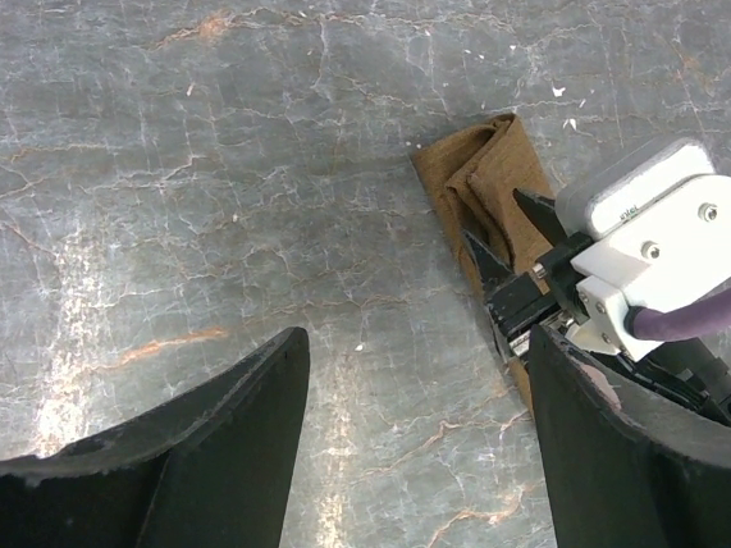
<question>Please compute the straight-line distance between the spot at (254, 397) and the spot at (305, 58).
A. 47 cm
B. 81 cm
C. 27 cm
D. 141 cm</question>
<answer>C.</answer>
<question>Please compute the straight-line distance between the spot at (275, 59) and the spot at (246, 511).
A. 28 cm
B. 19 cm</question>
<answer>A.</answer>
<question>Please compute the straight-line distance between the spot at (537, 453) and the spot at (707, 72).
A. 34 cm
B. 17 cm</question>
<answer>A.</answer>
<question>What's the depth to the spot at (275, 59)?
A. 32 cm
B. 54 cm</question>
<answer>A.</answer>
